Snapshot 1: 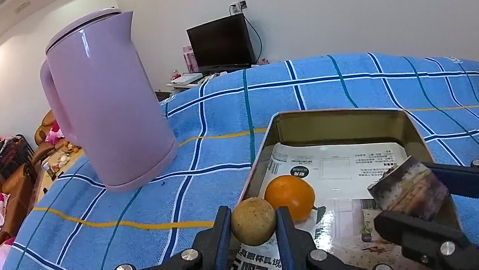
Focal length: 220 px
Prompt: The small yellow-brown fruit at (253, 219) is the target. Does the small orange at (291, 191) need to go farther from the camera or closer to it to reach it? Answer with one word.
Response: closer

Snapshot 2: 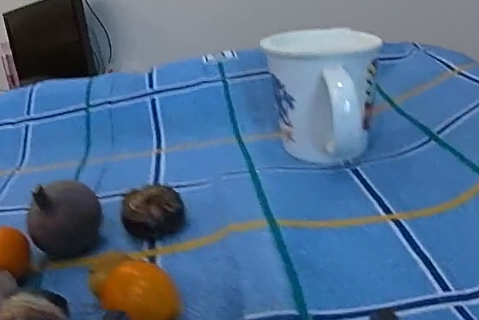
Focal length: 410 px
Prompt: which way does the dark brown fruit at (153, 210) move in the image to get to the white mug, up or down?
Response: up

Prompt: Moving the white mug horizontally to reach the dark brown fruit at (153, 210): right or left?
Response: left

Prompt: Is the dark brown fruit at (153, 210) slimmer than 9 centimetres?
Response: yes

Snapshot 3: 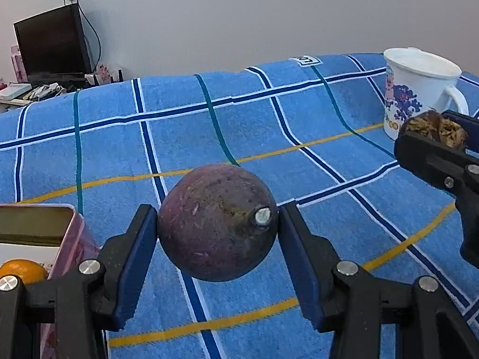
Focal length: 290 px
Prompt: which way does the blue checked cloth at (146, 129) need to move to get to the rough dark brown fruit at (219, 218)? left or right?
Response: right

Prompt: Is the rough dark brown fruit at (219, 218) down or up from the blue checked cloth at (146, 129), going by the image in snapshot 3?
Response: down

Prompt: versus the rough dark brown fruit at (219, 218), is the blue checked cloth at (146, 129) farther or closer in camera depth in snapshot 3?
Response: farther

